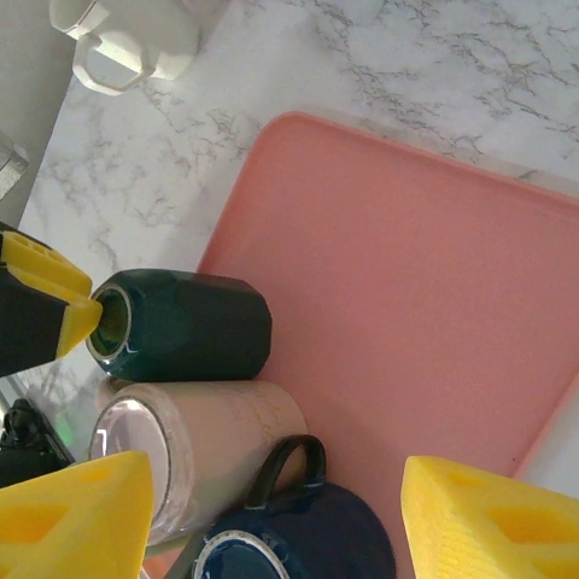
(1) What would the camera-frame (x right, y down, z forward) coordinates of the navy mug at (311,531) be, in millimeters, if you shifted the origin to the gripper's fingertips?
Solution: (19, 88, 154)
